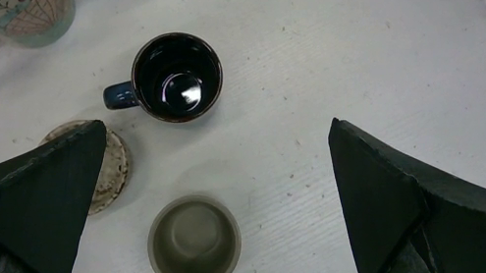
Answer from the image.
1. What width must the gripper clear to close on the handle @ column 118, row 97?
22mm.
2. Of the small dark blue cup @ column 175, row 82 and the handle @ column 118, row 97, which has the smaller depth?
The handle.
